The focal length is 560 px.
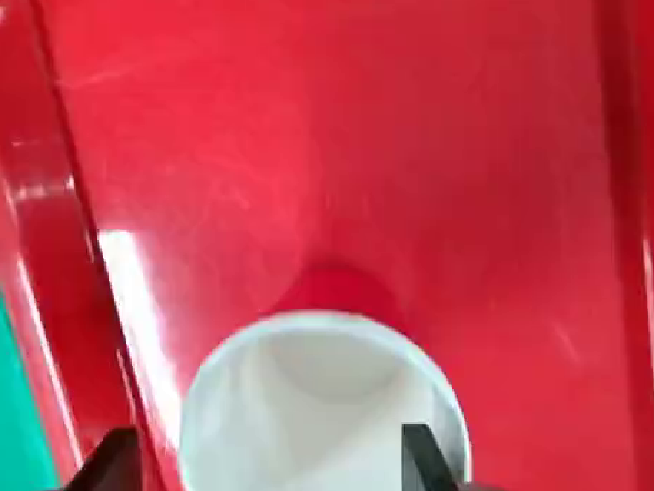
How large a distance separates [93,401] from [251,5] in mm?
167

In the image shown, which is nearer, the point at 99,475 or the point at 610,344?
the point at 99,475

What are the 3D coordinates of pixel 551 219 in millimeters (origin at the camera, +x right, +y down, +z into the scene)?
(85, -10, 212)

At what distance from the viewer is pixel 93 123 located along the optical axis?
21.6 cm

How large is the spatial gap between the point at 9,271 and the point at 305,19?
0.464 ft

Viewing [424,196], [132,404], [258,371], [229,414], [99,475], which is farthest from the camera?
[132,404]

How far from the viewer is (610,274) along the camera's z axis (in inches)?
8.47

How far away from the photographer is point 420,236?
217 millimetres

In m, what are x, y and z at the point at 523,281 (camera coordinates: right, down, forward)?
(0.076, 0.014, 0.218)

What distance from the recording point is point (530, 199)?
211mm

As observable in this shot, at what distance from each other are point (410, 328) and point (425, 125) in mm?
80

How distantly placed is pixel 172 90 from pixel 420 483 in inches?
6.49

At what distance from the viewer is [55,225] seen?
0.210m

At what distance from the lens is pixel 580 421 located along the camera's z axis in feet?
0.751

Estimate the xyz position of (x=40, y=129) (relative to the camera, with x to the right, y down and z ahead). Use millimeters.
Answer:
(-110, -45, 207)

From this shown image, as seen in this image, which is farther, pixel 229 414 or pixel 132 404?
pixel 132 404

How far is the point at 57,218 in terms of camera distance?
21.1 centimetres

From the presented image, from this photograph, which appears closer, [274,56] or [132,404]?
[274,56]

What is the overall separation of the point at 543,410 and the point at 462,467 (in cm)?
11.3

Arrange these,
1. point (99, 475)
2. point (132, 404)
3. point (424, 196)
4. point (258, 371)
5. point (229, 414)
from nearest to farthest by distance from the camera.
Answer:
1. point (99, 475)
2. point (229, 414)
3. point (258, 371)
4. point (424, 196)
5. point (132, 404)

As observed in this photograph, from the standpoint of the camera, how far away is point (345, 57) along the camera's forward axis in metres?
0.205

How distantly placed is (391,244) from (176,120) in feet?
0.317

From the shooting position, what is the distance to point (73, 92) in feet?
0.702
